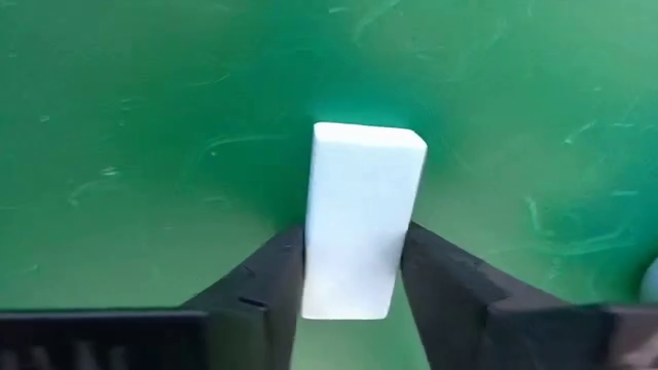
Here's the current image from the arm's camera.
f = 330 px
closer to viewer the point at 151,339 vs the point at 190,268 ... The point at 151,339.
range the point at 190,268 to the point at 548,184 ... 11.9cm.
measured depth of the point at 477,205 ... 10.9cm.
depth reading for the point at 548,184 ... 10.8cm.
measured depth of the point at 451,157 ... 10.2cm.
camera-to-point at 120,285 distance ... 11.0cm.
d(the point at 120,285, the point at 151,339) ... 9.1cm.
